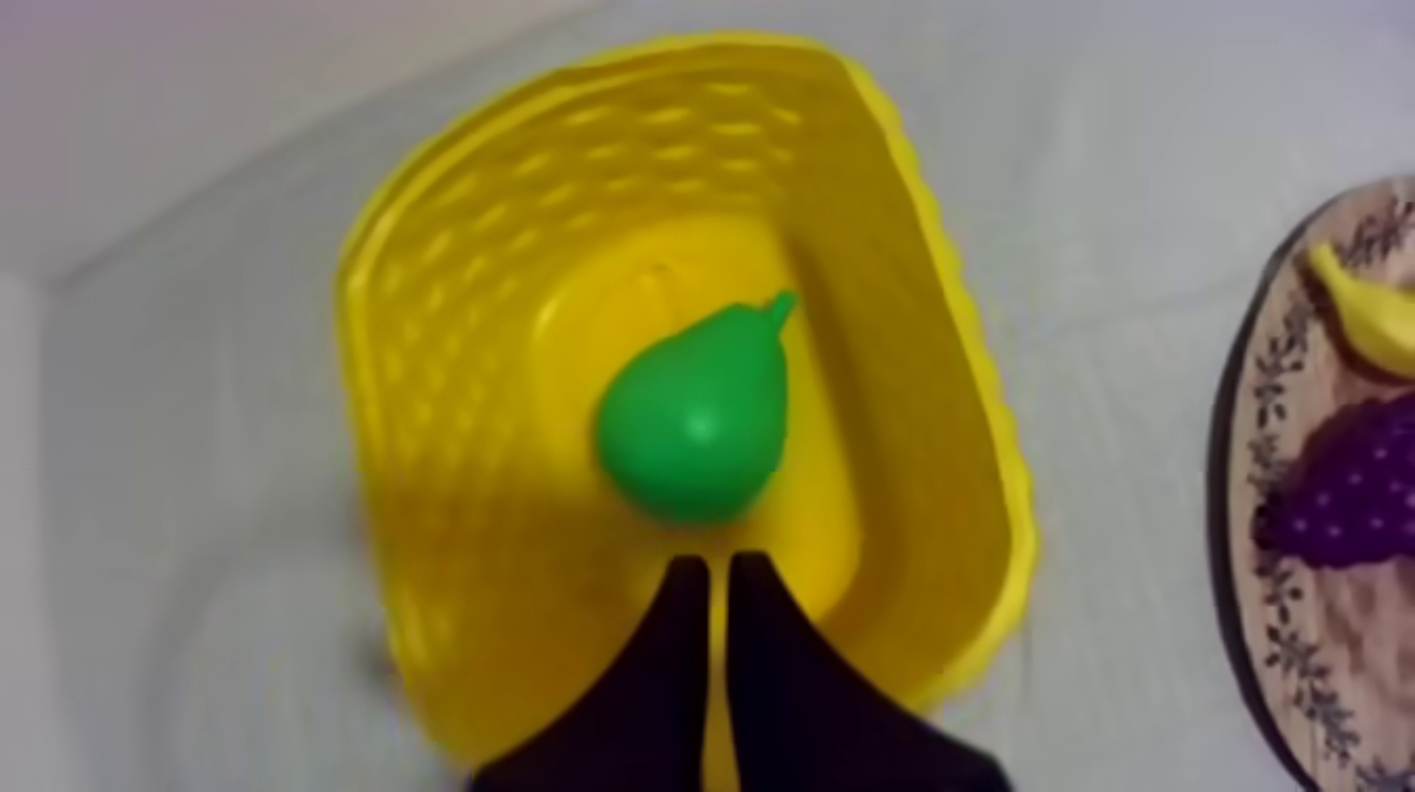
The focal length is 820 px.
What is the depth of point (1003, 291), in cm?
33.6
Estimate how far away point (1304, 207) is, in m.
0.31
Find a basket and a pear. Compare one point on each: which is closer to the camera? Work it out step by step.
Basket: at (487, 317), depth ≈ 33.4 cm
Pear: at (695, 411), depth ≈ 28.6 cm
Depths: 28.6 < 33.4
Closer: pear
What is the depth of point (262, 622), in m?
0.37
